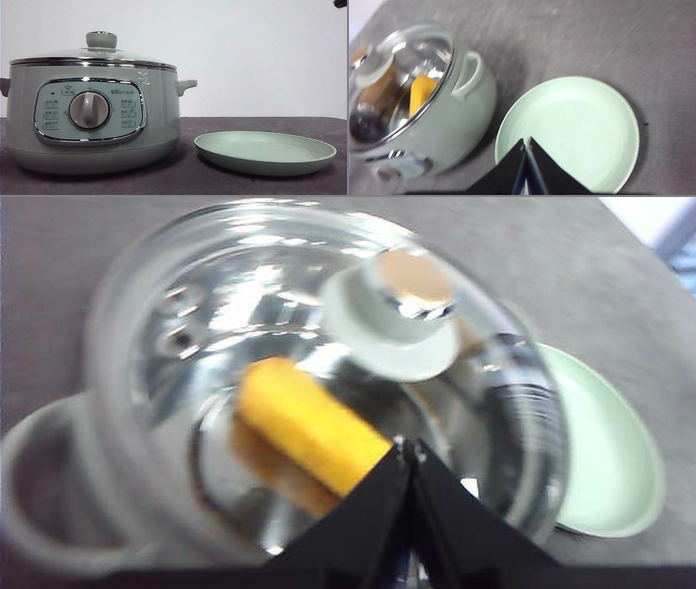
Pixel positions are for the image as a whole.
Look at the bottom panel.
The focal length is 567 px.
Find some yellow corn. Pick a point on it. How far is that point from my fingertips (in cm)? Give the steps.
Where the fingertips would meet: at (414, 479), depth ≈ 12.3 cm
Yellow corn: at (311, 422), depth ≈ 27.9 cm
Forward = object depth - fingertip depth = 27.9 - 12.3 = 15.6 cm
Right of the fingertips ≈ -5.0 cm
Down from the fingertips ≈ 1.0 cm
Distance = sqrt(forward^2 + right^2 + down^2) = sqrt(15.6^2 + (-5.0)^2 + 1.0^2) = 16.4 cm
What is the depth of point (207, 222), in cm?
30.6
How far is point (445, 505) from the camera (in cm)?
9.7
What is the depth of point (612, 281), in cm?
80.2
